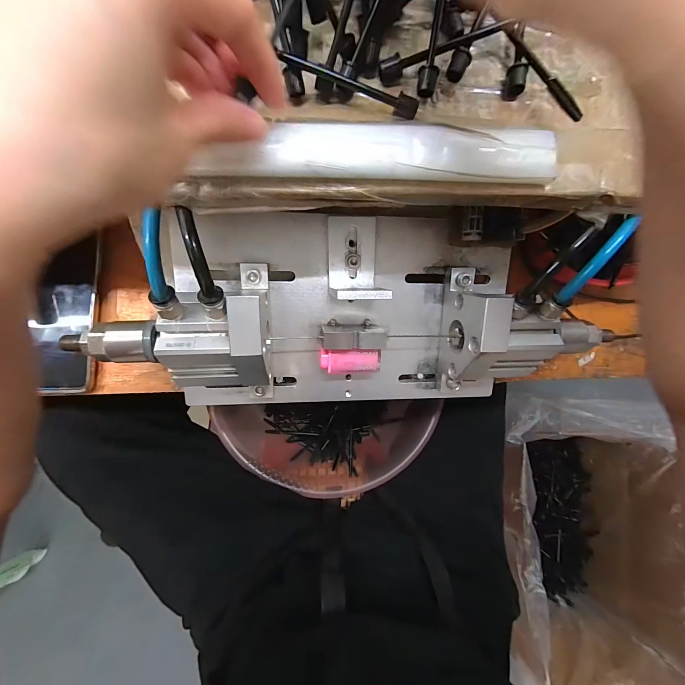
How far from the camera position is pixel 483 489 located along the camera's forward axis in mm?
431

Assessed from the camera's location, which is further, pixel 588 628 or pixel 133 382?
pixel 588 628

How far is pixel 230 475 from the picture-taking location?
0.409 meters

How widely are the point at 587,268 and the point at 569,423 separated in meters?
0.548

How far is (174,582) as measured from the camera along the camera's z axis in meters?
0.370

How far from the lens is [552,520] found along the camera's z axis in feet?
2.738

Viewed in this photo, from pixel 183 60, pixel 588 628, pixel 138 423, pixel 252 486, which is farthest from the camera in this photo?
pixel 588 628

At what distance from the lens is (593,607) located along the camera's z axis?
0.778 metres

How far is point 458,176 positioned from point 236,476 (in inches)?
15.98

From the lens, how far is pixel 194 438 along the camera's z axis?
398 millimetres

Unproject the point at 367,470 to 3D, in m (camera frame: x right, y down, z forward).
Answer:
(0.041, 0.206, 0.518)

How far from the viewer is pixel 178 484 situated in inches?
15.09

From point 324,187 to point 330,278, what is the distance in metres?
0.090

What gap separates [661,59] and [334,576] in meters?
0.402

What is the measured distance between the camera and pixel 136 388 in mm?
291

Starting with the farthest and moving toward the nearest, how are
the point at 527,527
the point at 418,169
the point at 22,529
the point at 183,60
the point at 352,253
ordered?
1. the point at 22,529
2. the point at 527,527
3. the point at 352,253
4. the point at 418,169
5. the point at 183,60

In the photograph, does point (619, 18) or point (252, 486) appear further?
point (252, 486)

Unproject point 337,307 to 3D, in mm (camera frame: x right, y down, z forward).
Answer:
(-4, -29, 269)

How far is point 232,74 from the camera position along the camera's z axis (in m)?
0.145

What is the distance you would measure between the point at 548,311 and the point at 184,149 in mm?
236

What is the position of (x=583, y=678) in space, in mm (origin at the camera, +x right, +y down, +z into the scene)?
(448, 624, 598)

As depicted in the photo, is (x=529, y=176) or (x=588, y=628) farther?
(x=588, y=628)

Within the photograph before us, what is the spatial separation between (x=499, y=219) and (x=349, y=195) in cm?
14.2
